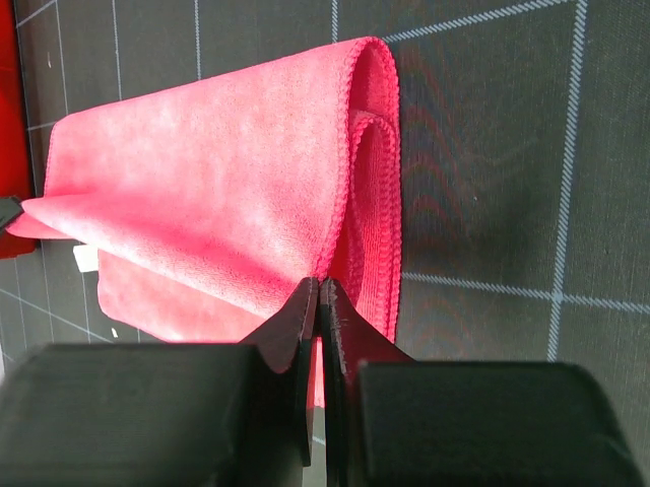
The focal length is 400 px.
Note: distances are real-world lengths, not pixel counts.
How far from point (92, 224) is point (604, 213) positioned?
0.867 ft

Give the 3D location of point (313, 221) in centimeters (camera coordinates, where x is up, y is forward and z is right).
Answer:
(0.9, 16.1, -0.5)

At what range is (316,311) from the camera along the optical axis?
0.416 ft

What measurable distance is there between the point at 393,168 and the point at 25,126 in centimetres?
46.5

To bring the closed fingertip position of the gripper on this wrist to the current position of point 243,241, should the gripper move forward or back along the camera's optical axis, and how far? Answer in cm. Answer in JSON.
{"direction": "forward", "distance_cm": 3.6}

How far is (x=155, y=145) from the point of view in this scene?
0.783 feet

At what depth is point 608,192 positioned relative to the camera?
138 mm

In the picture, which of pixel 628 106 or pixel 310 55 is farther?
pixel 310 55

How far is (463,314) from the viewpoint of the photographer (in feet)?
0.572

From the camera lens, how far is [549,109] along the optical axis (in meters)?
0.145

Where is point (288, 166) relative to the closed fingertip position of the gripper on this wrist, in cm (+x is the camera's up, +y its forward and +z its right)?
(5.1, 2.3, -1.3)

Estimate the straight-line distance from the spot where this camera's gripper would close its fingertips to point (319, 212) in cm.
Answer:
3.2

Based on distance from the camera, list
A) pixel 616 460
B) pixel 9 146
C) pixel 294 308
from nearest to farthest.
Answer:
1. pixel 616 460
2. pixel 294 308
3. pixel 9 146

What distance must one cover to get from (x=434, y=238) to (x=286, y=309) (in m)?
0.092

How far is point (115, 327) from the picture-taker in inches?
14.85

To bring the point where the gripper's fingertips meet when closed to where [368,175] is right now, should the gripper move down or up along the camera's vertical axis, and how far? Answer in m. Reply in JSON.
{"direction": "up", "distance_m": 0.047}

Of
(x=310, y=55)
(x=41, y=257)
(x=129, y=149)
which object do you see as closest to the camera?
(x=310, y=55)

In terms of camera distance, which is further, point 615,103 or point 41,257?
point 41,257

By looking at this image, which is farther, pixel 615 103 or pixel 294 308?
pixel 615 103

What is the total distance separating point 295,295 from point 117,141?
0.212 meters

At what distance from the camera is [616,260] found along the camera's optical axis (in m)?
0.139

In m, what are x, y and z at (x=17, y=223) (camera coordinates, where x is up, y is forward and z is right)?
(0.015, 0.301, -0.236)

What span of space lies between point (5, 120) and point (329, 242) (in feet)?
1.509

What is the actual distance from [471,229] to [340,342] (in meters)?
0.102

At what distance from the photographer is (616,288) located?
5.51 inches

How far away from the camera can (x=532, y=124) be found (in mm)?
149

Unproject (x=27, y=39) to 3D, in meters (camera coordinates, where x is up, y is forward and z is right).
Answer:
(0.215, 0.415, -0.314)
